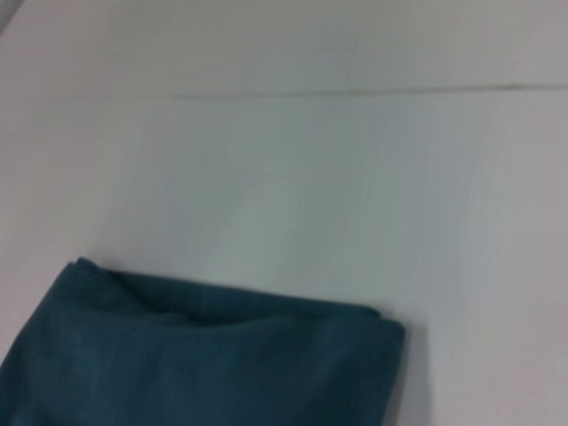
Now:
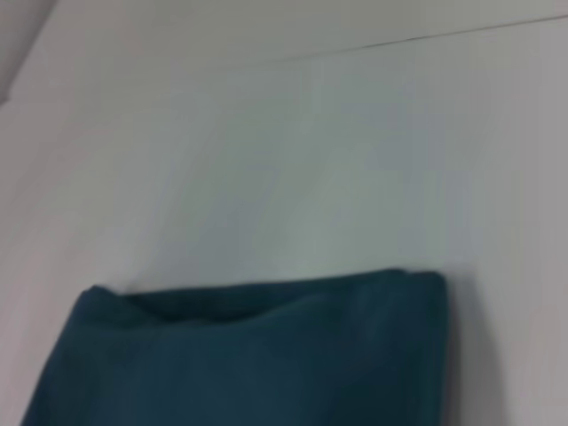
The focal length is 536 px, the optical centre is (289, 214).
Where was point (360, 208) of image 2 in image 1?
[296, 245]
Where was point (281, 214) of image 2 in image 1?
[225, 244]
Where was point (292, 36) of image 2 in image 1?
[246, 76]
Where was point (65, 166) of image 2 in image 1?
[17, 176]
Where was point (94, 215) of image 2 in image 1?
[45, 228]
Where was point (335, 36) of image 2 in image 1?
[284, 82]
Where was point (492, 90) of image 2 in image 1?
[414, 150]
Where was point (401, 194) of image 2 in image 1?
[332, 237]
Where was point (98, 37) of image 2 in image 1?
[57, 49]
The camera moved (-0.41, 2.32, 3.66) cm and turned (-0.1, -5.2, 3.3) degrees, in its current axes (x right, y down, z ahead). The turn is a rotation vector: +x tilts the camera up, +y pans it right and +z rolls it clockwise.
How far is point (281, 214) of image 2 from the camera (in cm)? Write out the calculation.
Match in image 1: (225, 244)
Lens distortion: small
Corrected for the turn = (225, 244) rotated by (0.1, 5.2, -3.3) degrees = (276, 245)
Shift in y = 245 - 214 = 31 px
Pixels from centre = 245 - 214 = 31 px
Depth = (focal length * move down - pixels from centre * move ahead) / shift = (536 * 2.32 - 31 * 3.66) / 31 = (1243.52 - 113.46) / 31 = 1130.06 / 31 = 36.5 cm
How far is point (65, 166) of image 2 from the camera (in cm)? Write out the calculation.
Match in image 1: (17, 176)
Lens distortion: small
Corrected for the turn = (17, 176) rotated by (0.1, 5.2, -3.3) degrees = (74, 190)
Shift in y = 190 - 166 = 24 px
Pixels from centre = 190 - 214 = -24 px
Depth = (focal length * move down - pixels from centre * move ahead) / shift = (536 * 2.32 - (-24) * 3.66) / 24 = (1243.52 - (-87.84)) / 24 = 1331.36 / 24 = 55.5 cm
